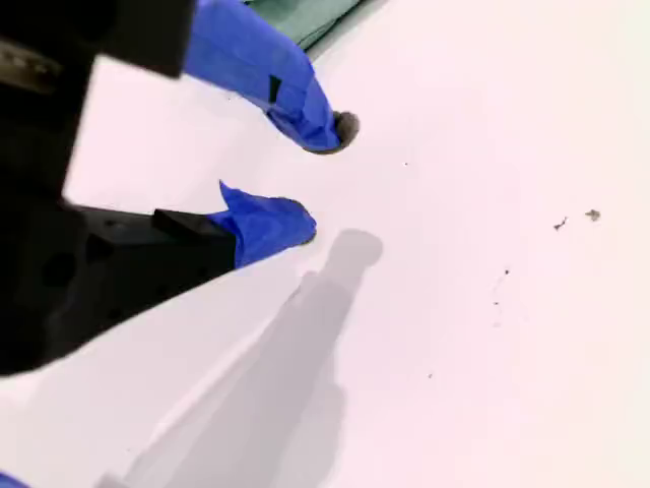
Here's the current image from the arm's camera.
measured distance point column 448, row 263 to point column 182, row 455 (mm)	111
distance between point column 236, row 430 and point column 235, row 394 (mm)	13
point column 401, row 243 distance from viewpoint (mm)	145
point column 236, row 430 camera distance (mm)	131
